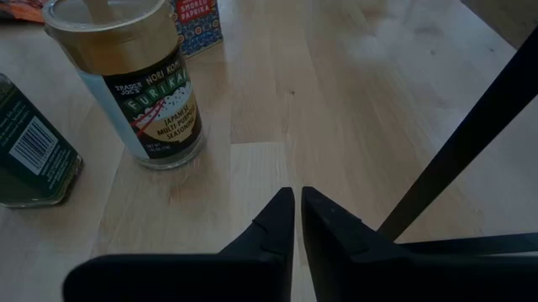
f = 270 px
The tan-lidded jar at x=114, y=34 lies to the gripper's left.
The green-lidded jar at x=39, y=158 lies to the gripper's left.
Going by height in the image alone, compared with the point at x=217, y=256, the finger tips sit higher.
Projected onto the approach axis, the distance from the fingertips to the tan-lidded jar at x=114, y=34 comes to 4.5 cm.
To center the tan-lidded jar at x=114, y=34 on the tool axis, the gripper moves 8.5 cm left and 6.3 cm up.
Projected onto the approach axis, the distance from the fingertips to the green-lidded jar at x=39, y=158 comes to 6.2 cm.
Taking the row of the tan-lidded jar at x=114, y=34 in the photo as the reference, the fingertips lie below it.
